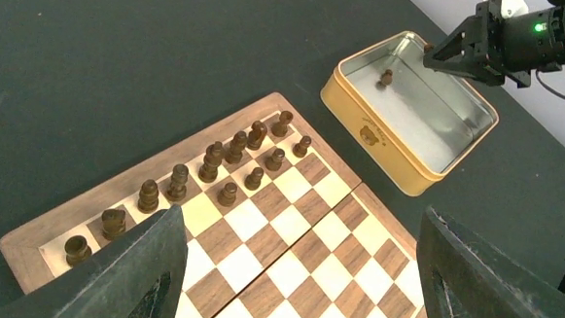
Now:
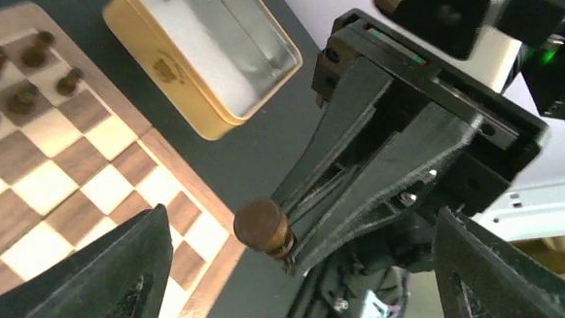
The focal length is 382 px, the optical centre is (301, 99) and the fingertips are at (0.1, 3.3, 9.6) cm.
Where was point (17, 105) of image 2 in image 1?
[271, 164]
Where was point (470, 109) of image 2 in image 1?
out of view
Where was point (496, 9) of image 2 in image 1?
out of view
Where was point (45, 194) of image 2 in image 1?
[290, 230]
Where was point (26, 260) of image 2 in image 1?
[281, 277]
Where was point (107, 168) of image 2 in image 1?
[330, 214]
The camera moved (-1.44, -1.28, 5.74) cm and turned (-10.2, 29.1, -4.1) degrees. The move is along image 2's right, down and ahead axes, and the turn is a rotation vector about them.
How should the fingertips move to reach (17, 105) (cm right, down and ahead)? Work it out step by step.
Same point in image 1: (271, 164)
Lens distortion: small, but the shift is too small to rely on once the turn is undone
Depth ~ 26.5 cm
Right of the camera ~ -20.0 cm
Down from the camera ~ 0.4 cm
Offset = (right, down, depth) - fingertips = (-20.0, 0.4, 26.5) - (0.1, 3.3, 9.6) = (-20.1, -2.9, 16.9) cm
Would the fingertips close on that exact spot? no
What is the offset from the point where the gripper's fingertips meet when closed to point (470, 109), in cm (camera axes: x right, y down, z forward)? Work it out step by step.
Same point in image 1: out of view, so can't triangulate
Depth ~ 14.3 cm
Right of the camera = (x - centre x) * depth / focal length = (470 - 301) * 14.3 / 382 = 6.3 cm
Down from the camera = (y - centre y) * depth / focal length = (109 - 99) * 14.3 / 382 = 0.4 cm
Offset = (right, down, depth) - fingertips = (6.3, 0.4, 14.3) - (0.1, 3.3, 9.6) = (6.2, -2.9, 4.7) cm
Would the fingertips close on that exact spot? no
